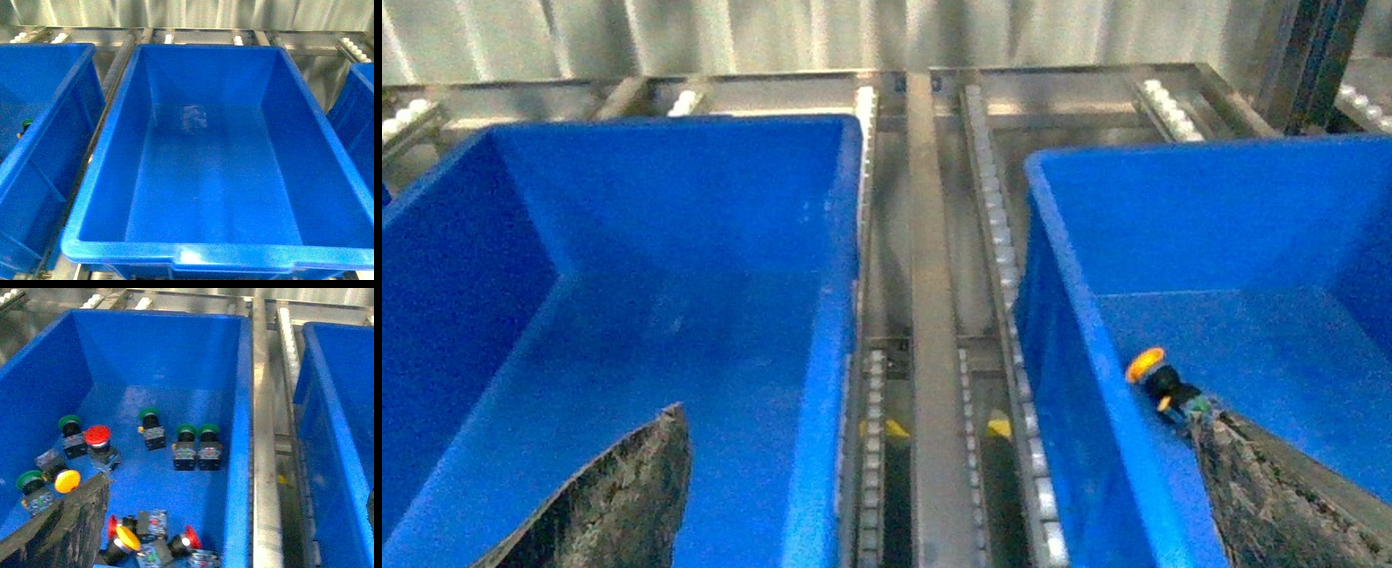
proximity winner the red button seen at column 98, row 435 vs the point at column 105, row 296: red button seen at column 98, row 435
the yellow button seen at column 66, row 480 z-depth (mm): 488
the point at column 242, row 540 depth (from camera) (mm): 270
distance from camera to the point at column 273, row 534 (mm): 386
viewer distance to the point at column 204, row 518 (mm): 462
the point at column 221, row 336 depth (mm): 632
